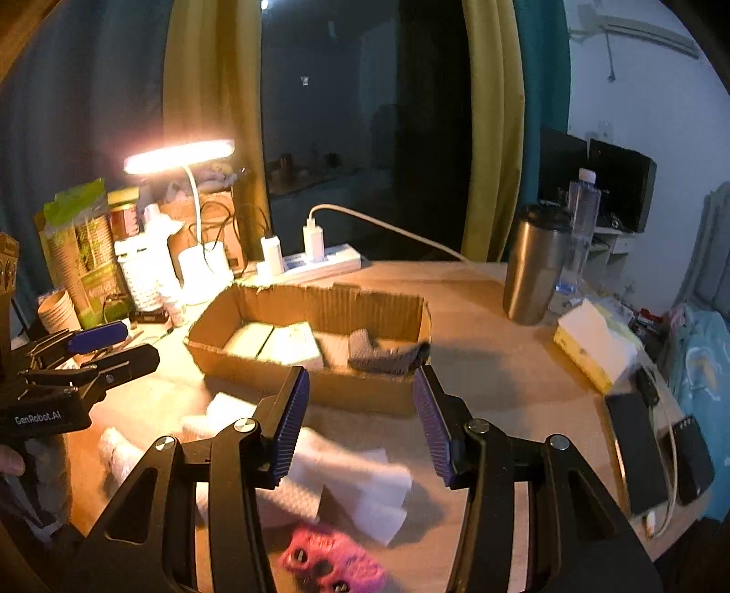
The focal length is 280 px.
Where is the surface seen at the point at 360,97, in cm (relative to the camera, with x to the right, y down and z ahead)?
(-0.1, -66.0, 75.4)

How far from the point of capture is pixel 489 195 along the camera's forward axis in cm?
81.8

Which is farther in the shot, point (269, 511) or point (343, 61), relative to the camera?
point (343, 61)

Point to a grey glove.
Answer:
(386,356)

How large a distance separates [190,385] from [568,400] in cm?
45.6

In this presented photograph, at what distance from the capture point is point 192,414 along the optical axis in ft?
0.838

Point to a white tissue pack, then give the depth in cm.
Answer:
(292, 345), 31.6 cm

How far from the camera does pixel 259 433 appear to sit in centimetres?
7.3

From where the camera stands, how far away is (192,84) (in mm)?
383

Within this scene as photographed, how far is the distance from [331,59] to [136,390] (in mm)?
992

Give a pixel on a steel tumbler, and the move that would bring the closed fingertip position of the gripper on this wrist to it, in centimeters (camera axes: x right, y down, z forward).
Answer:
(534,264), offset (22.7, -8.1, 18.7)

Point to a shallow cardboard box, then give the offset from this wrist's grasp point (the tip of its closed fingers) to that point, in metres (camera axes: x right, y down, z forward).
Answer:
(320, 392), offset (-0.040, 0.055, 0.130)

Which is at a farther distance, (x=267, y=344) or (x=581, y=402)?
(x=267, y=344)

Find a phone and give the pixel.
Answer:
(639, 452)

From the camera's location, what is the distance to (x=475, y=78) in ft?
2.057

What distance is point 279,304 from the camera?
0.366 meters

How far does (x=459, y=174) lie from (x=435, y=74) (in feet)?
1.319

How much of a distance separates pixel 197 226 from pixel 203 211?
3.2cm

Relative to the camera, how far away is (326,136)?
2.551 feet

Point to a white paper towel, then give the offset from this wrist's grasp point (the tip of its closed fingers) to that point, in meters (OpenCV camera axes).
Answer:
[351, 479], offset (-0.007, 0.099, 0.049)

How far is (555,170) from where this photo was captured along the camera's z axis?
1.075 metres

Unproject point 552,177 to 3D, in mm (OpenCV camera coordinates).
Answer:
(981, -616, 1093)

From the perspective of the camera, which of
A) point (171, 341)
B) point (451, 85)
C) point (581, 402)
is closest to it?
point (581, 402)
